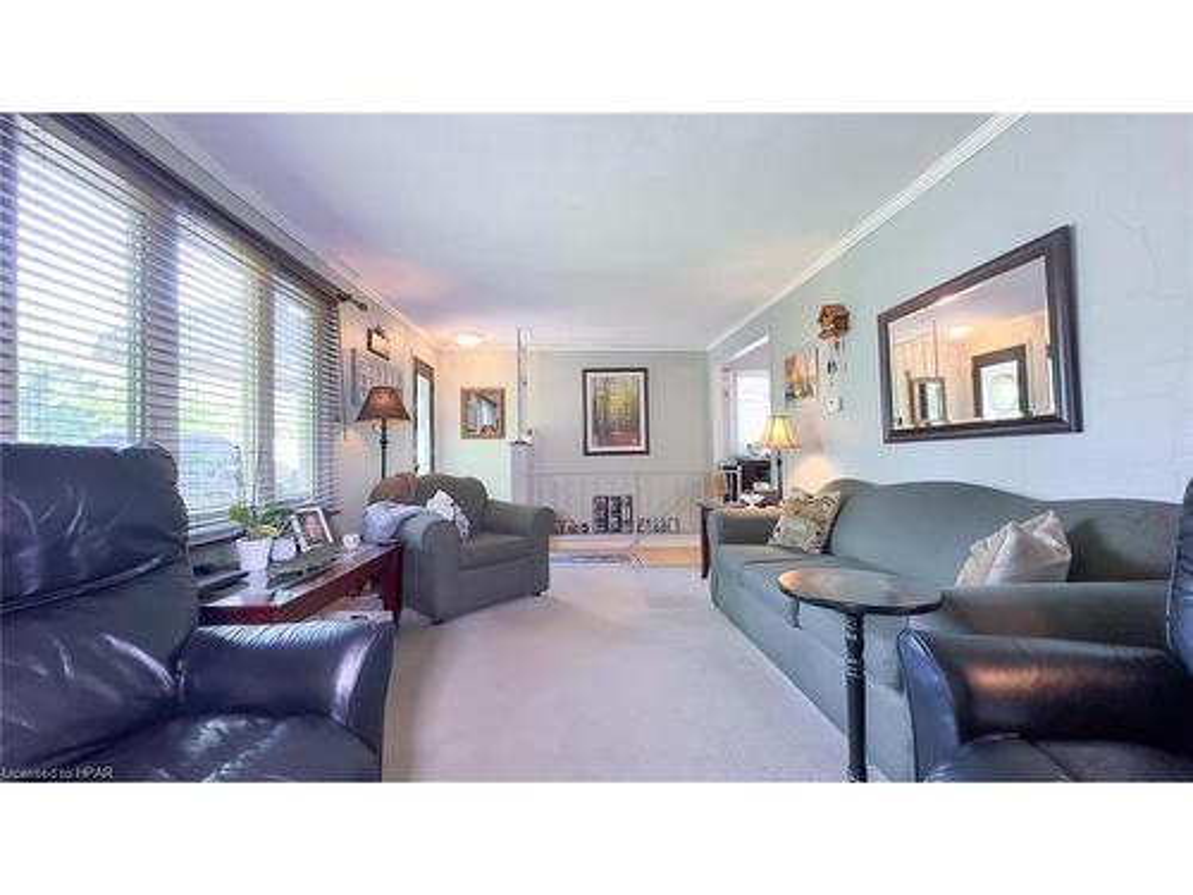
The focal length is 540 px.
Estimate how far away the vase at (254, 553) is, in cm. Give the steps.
Edges: (236, 545), (272, 545)
Physical span ≈ 14.5 cm
Span in the image = 272 − 236 = 36 px
Depth = focal length × physical span / span in the image = 540 × 14.5 / 36 = 217.5 cm
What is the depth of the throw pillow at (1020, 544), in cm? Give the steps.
Edges: (961, 565), (1072, 559)
Physical span ≈ 33.3 cm
Span in the image = √((1072 − 961)² + (565 − 559)²) = 111 px
Depth = focal length × physical span / span in the image = 540 × 33.3 / 111 = 162.0 cm
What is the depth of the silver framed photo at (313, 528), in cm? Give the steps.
Edges: (306, 506), (317, 548)
Physical span ≈ 22.6 cm
Span in the image = √((317 − 306)² + (548 − 506)²) = 43 px
Depth = focal length × physical span / span in the image = 540 × 22.6 / 43 = 283.8 cm
